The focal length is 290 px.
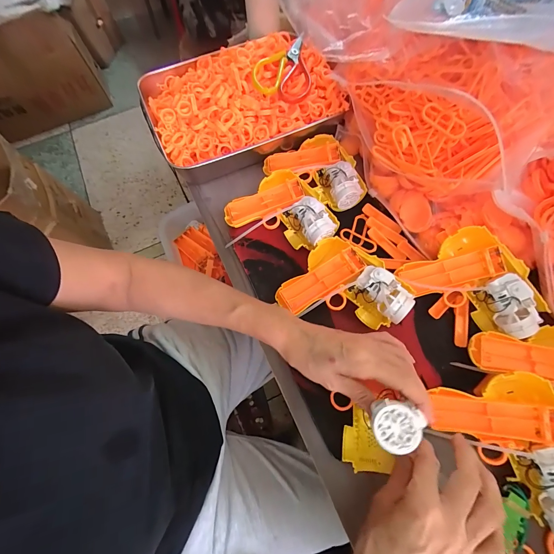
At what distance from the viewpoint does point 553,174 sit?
33.3 cm

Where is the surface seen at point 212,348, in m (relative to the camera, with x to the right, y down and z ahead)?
(-0.105, 0.115, 0.466)

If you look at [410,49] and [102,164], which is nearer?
[410,49]

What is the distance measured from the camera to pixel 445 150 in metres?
0.343

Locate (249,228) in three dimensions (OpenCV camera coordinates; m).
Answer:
(-0.039, -0.069, 0.410)

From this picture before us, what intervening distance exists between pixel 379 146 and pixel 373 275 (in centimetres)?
17.3

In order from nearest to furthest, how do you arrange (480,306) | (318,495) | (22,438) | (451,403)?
1. (22,438)
2. (451,403)
3. (480,306)
4. (318,495)

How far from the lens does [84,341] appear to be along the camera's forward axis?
253mm

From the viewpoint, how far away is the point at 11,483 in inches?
6.27

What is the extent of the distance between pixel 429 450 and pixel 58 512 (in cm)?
29.0

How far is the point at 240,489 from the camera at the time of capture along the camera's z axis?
404 millimetres

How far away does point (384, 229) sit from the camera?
418mm

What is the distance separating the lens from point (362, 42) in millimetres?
362

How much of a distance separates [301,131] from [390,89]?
130 mm

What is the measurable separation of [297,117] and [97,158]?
1424 millimetres

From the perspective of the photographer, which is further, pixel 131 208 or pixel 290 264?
pixel 131 208

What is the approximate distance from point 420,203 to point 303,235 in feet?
0.517

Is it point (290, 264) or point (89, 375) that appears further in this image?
point (290, 264)

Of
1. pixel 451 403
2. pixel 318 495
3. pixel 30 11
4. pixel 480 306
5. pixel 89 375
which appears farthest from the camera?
pixel 30 11

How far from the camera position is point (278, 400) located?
0.980 meters

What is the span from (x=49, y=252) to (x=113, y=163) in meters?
1.457

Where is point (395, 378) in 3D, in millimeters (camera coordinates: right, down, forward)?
(103, 88, 250)

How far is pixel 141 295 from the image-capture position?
1.032ft
